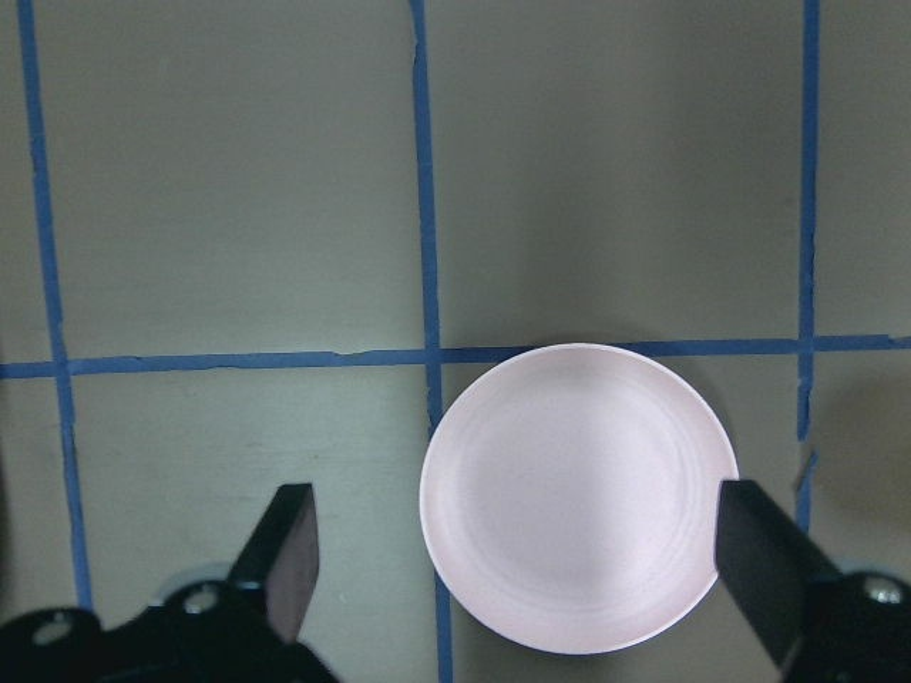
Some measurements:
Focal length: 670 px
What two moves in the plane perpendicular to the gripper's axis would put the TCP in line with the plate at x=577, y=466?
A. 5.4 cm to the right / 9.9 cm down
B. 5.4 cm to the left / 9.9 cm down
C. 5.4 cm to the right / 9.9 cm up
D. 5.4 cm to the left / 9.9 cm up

A. 5.4 cm to the right / 9.9 cm down

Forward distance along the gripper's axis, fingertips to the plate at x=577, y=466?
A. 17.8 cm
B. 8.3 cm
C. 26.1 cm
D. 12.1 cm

C. 26.1 cm

